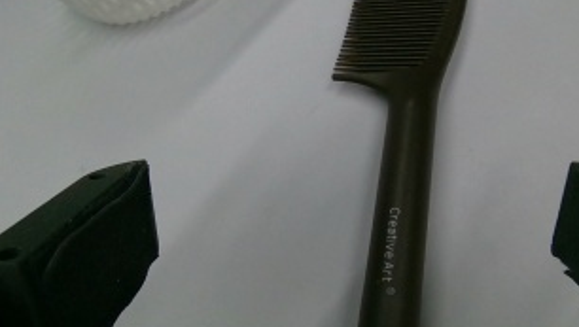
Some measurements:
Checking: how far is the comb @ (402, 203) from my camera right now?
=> 13.6 cm.
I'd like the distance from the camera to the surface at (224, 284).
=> 15.8 cm.
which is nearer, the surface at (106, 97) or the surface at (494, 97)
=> The surface at (494, 97).
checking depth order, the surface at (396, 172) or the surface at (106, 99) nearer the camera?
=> The surface at (396, 172).
